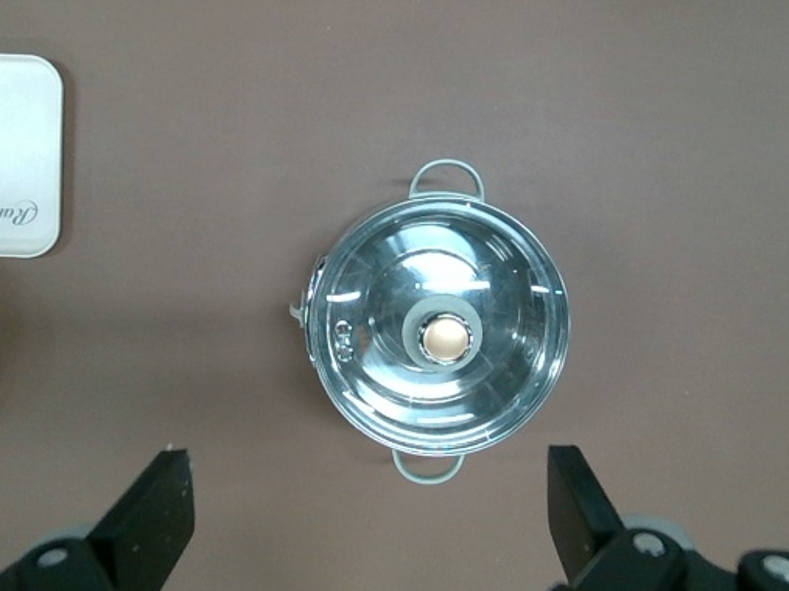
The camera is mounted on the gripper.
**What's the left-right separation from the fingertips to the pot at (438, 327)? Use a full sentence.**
The lateral offset of the pot at (438, 327) from the gripper fingertips is 38 mm to the right.

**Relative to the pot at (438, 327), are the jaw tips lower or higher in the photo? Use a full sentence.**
In the photo, the jaw tips appear lower than the pot at (438, 327).

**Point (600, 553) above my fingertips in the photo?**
No.

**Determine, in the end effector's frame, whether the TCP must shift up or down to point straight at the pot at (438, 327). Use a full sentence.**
In gripper coordinates, pointing straight at the pot at (438, 327) requires the gripper to move down.

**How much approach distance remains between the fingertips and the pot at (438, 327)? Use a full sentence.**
To be level with the pot at (438, 327), the gripper must still advance 339 mm.

